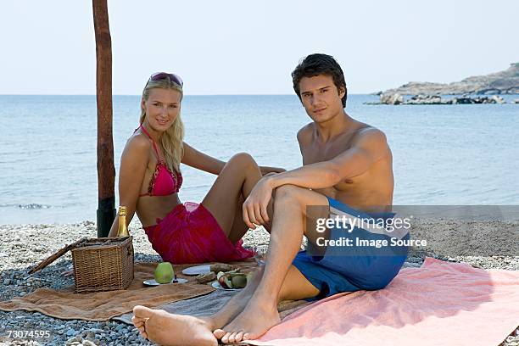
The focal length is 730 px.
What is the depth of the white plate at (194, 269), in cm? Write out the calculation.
Opposite edges: (181, 272), (210, 267)
Physical size ≈ 18.2 cm
Size in the image = √((210 − 181)² + (272 − 267)²) = 29 px
Depth = focal length × physical size ÷ size in the image = 730 × 18.2 ÷ 29 = 458.1 cm
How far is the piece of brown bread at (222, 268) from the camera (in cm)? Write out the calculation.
Opposite edges: (209, 269), (232, 266)
Physical size ≈ 13.9 cm
Size in the image = √((232 − 209)² + (269 − 266)²) = 23 px
Depth = focal length × physical size ÷ size in the image = 730 × 13.9 ÷ 23 = 441.2 cm
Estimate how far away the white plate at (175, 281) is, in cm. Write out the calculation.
Opposite edges: (142, 283), (187, 281)
Physical size ≈ 26.6 cm
Size in the image = √((187 − 142)² + (283 − 281)²) = 45 px
Depth = focal length × physical size ÷ size in the image = 730 × 26.6 ÷ 45 = 431.5 cm
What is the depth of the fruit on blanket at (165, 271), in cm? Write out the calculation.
Opposite edges: (164, 262), (164, 284)
Physical size ≈ 12.8 cm
Size in the image = 284 − 262 = 22 px
Depth = focal length × physical size ÷ size in the image = 730 × 12.8 ÷ 22 = 424.7 cm
